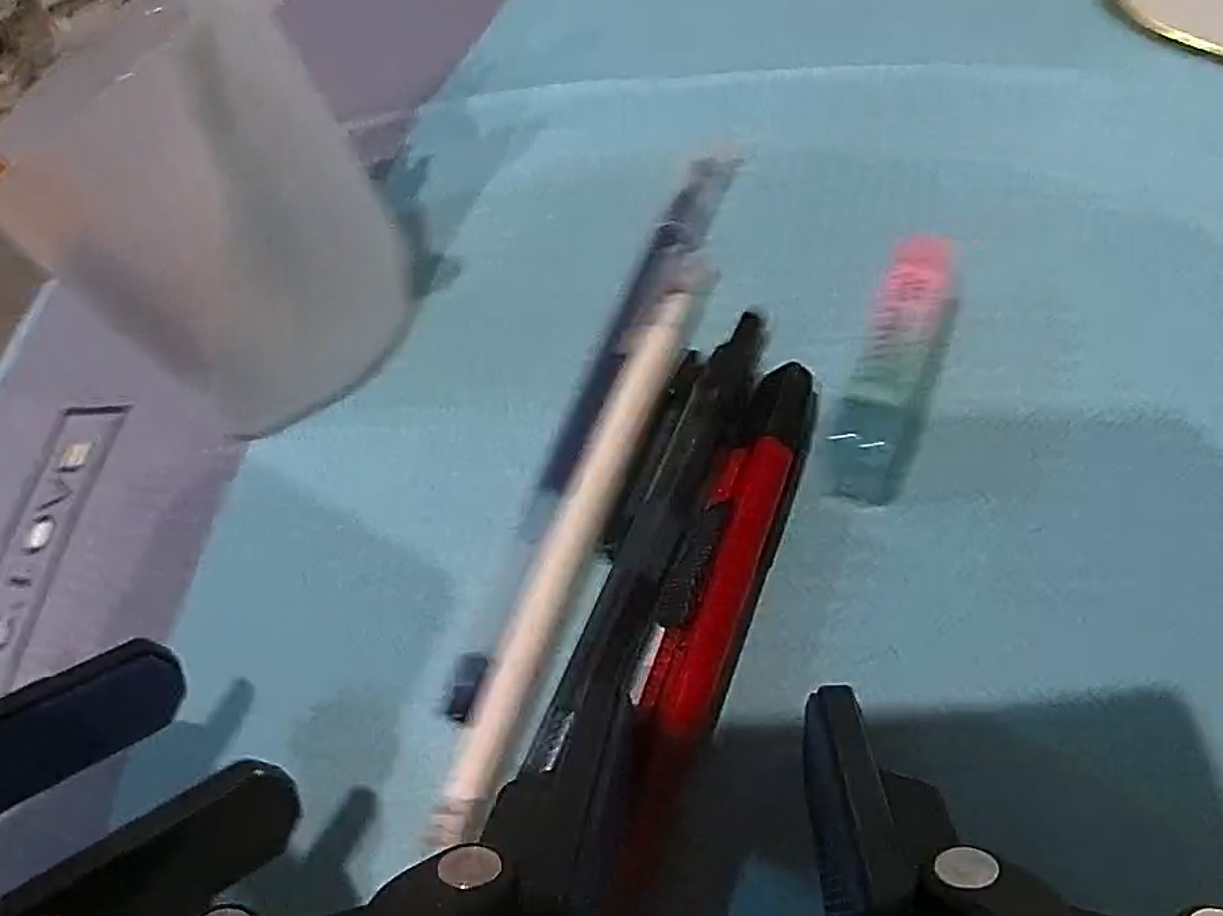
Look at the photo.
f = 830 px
Based on this photo, what's the distance between the red utility knife @ 729,576 and the eraser @ 891,380? Reply in plain English.
Close to 1.6 in.
Please work out how wide the eraser @ 891,380 is. Reply in plain English.
Roughly 0.6 in.
